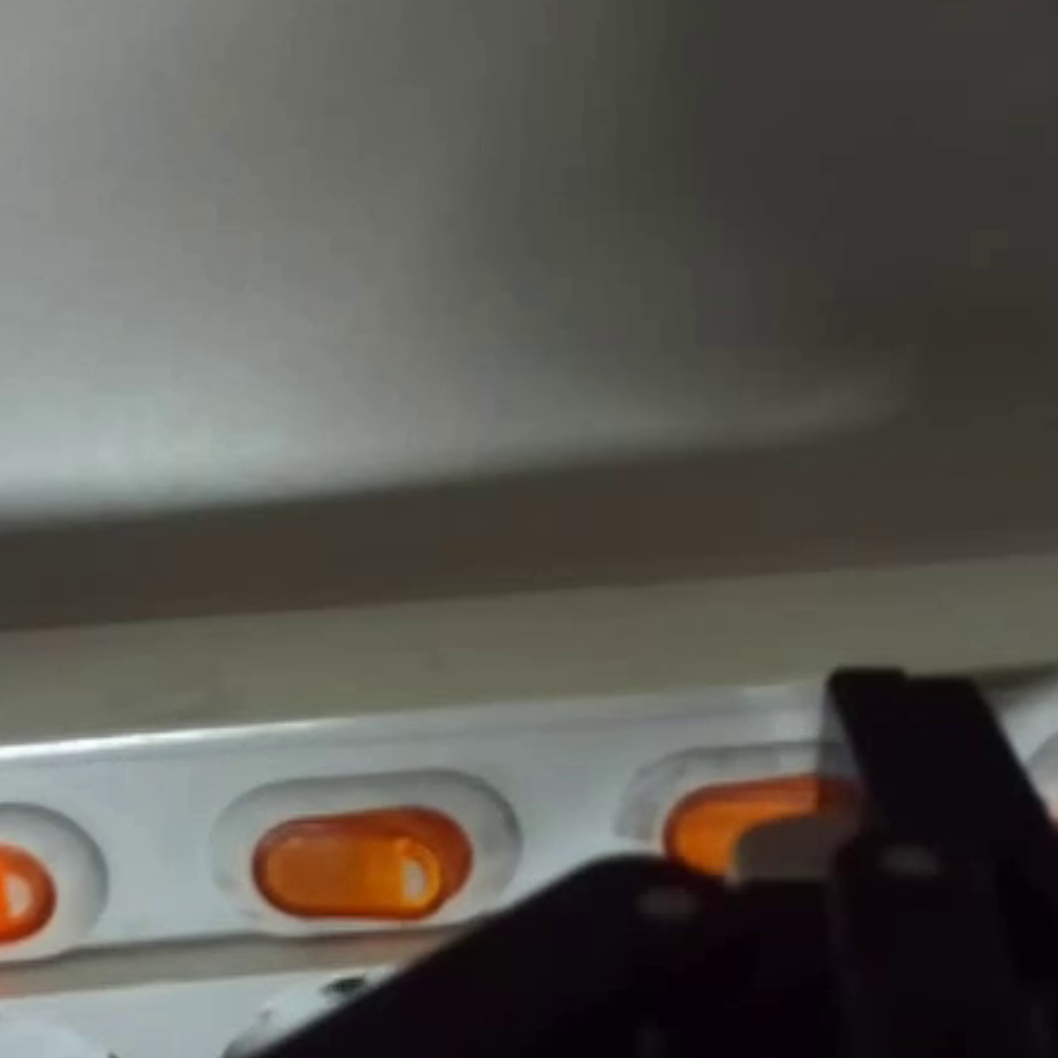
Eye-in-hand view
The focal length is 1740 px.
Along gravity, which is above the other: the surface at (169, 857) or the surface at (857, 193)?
The surface at (169, 857).
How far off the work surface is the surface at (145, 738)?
1.4 in.
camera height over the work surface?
7.4 in.
